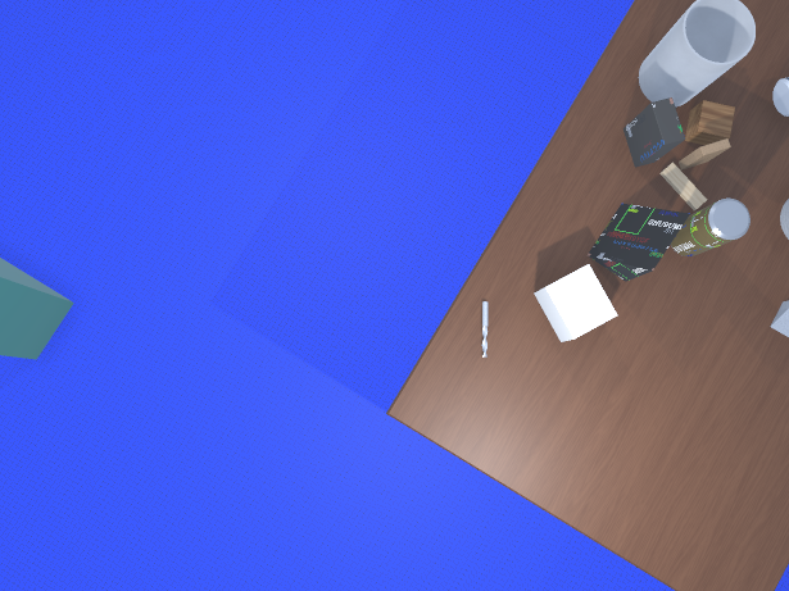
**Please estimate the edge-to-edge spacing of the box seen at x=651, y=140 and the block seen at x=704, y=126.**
2 inches.

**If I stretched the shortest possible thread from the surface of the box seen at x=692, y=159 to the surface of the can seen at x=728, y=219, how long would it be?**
3 inches.

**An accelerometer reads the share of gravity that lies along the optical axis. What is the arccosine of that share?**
8°.

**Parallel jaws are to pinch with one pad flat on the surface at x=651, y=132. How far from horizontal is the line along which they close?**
0°.

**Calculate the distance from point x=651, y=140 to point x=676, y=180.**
4 inches.

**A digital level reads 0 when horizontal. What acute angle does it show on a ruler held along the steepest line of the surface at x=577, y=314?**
0°.

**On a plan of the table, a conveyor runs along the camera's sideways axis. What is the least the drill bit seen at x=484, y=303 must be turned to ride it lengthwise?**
89°.

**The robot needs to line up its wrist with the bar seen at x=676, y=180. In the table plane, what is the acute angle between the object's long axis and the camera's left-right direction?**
48°.

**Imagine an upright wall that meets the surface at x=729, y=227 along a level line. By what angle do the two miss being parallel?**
89°.

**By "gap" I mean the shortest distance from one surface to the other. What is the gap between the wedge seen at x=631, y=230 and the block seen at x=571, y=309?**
1 inch.

